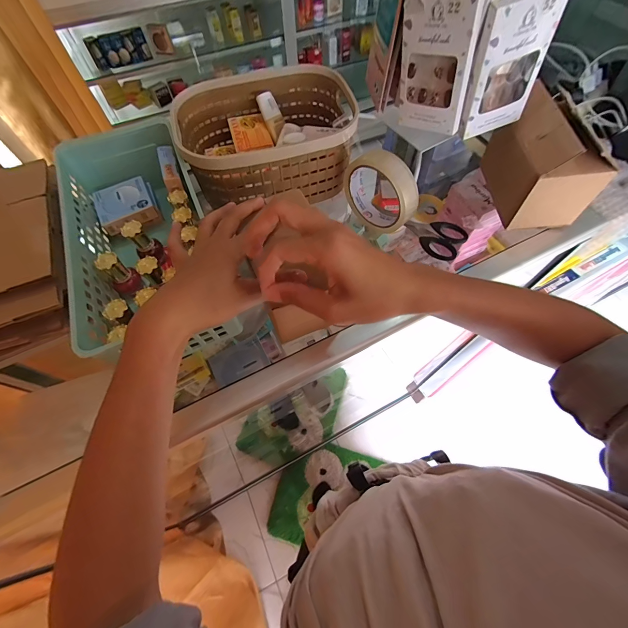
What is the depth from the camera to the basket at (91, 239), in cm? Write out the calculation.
Edge pixels: (128, 126), (187, 353)
Actual size across the view ≈ 26.7 cm
Size in the image = √((187 − 128)² + (353 − 126)²) = 235 px
Focal length ≈ 310 px
Depth = focal length × actual size / size in the image = 310 × 26.7 / 235 = 35.2 cm
